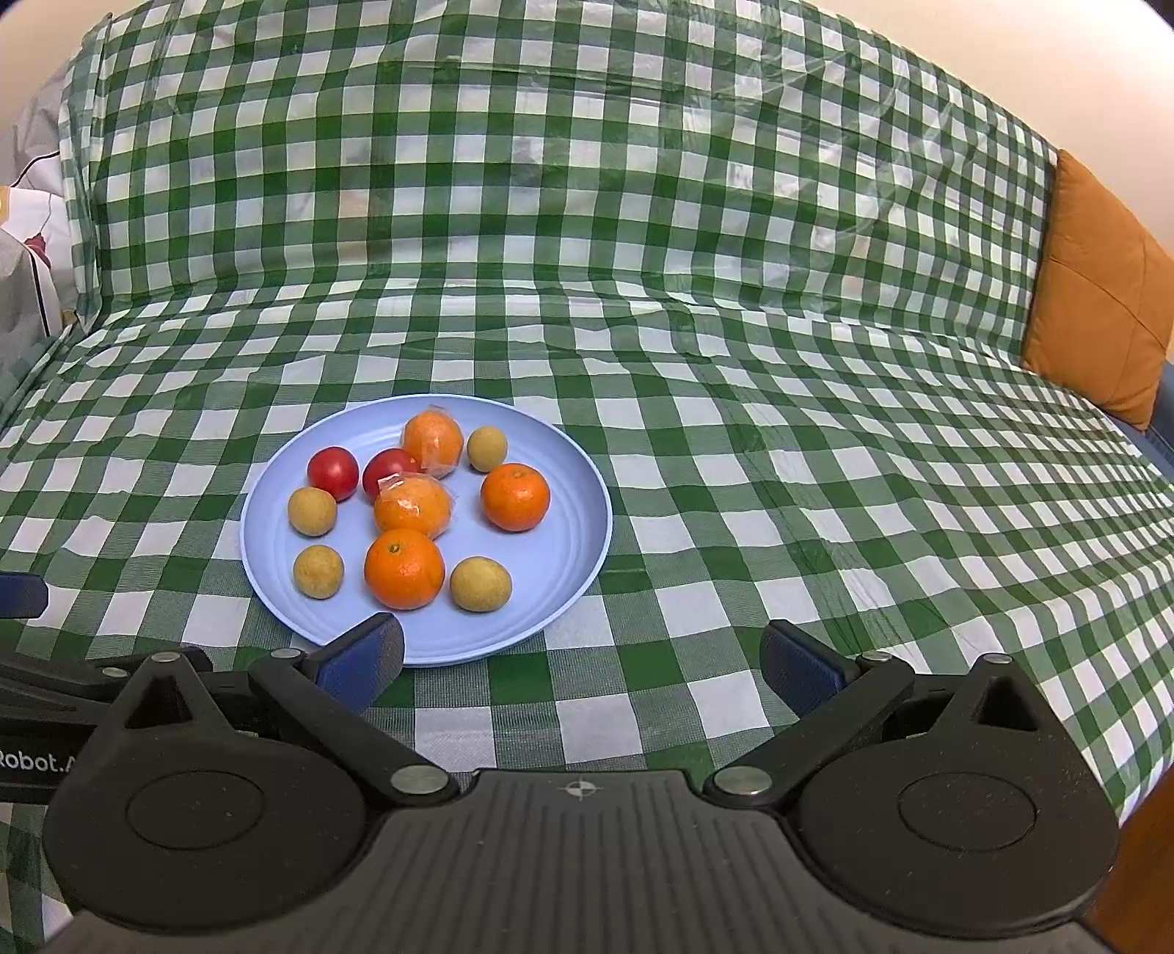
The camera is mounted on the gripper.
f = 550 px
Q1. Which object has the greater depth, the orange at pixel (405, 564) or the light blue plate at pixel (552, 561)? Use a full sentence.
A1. Looking at the orange at pixel (405, 564) and the light blue plate at pixel (552, 561), the one further back is the light blue plate.

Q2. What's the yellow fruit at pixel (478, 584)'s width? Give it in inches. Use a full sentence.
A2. The real-world width of the yellow fruit at pixel (478, 584) is close to 1.1 in.

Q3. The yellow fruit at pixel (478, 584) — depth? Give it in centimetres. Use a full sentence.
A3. From the lens, the yellow fruit at pixel (478, 584) is about 24.5 cm away.

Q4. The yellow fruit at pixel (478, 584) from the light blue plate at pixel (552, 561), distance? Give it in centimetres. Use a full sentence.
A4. Between the yellow fruit at pixel (478, 584) and the light blue plate at pixel (552, 561), the distance is 4.9 cm.

